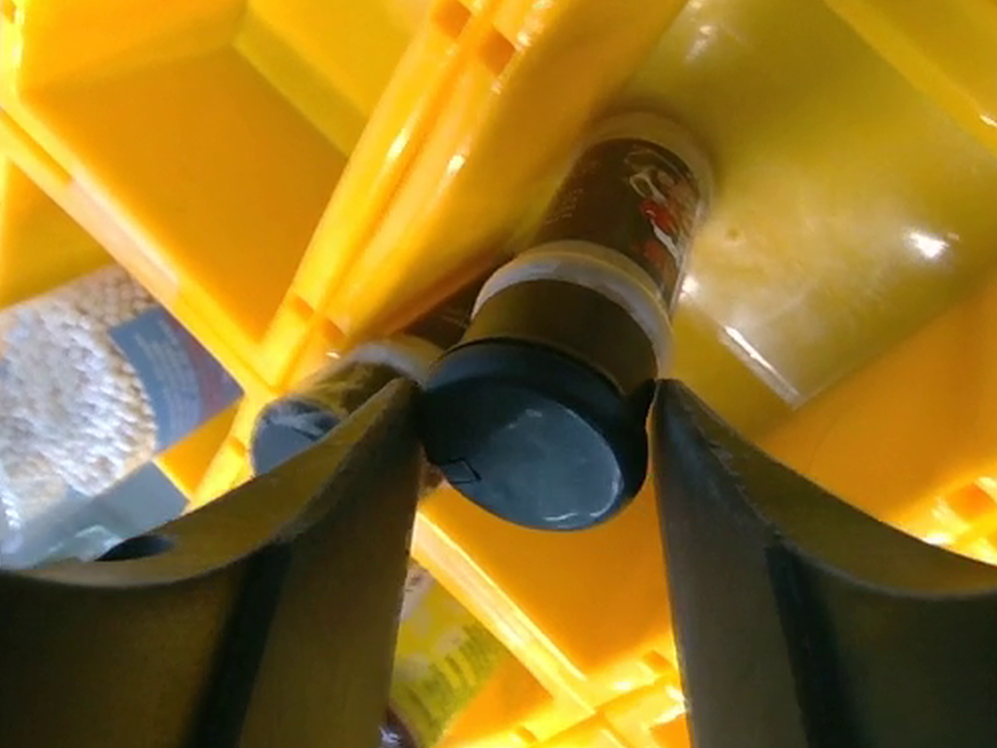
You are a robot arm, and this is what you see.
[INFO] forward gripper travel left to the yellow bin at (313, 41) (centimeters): 14
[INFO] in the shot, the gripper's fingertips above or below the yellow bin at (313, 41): below
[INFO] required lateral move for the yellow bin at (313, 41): left
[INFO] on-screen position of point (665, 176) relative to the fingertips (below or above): above
